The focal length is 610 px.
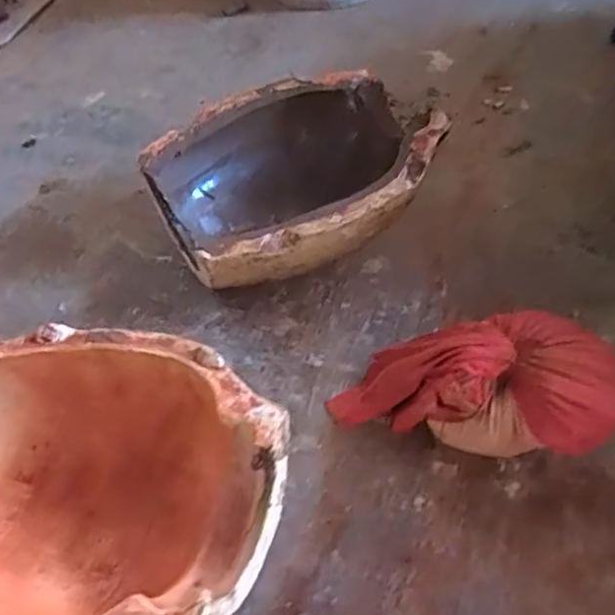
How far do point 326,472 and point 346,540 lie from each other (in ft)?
0.228

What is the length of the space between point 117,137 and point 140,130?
0.040 m

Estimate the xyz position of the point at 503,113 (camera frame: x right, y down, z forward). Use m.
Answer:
(0.311, -0.307, 0.979)

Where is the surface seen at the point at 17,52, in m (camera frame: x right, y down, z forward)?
(-0.629, -0.551, 1.337)

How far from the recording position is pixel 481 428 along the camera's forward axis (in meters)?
0.570

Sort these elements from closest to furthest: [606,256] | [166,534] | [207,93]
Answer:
1. [166,534]
2. [606,256]
3. [207,93]

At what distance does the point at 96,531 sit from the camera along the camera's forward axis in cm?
56.4

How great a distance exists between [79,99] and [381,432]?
0.918m

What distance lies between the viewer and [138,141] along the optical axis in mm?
1037

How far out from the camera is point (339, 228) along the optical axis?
0.644 m

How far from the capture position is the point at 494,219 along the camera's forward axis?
2.871 feet

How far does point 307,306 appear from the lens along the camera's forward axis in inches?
30.13

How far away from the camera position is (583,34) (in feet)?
3.187

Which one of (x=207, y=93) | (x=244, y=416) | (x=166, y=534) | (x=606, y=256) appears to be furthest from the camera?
(x=207, y=93)

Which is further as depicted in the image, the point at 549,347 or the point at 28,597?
the point at 549,347

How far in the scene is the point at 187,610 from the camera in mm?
379

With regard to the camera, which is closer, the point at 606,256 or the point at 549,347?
the point at 549,347

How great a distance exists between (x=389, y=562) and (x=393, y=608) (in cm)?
3.9

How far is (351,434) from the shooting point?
630 millimetres

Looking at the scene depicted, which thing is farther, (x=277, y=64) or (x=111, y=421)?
(x=277, y=64)

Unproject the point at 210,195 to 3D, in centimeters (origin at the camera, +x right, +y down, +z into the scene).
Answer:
(-12.6, -14.5, 79.4)

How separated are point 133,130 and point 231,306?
455mm

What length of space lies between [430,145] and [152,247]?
1.310 feet
